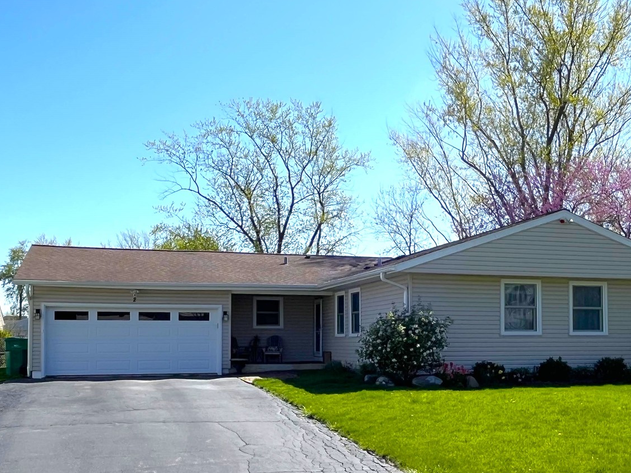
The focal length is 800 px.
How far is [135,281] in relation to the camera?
21493 mm

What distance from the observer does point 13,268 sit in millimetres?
73221

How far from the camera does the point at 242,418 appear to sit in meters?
13.2

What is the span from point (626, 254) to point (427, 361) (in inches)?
246

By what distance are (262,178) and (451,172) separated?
12200 mm

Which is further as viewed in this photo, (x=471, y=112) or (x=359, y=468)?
(x=471, y=112)

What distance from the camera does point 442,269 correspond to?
60.4 ft

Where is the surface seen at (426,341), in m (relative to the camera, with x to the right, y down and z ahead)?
(2.40, 2.26, 17.22)

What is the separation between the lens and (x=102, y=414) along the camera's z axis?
1372cm

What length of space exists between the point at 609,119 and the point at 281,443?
2322cm

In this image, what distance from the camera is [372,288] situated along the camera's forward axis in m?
20.9

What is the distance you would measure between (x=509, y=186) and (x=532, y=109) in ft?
10.3

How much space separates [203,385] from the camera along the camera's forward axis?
18.4 metres

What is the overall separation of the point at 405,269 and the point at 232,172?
968 inches

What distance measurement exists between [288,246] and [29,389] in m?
24.6

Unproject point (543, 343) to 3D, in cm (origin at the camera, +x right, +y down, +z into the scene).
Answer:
(559, 264, 1940)

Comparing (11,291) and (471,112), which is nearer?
(471,112)

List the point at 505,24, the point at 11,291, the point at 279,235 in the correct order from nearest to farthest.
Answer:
the point at 505,24
the point at 279,235
the point at 11,291

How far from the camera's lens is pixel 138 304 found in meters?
21.8

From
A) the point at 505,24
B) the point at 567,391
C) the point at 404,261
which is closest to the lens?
the point at 567,391

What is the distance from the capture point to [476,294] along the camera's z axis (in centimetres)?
1909

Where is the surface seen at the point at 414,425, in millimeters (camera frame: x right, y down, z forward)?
(1435, 2742, 11604)
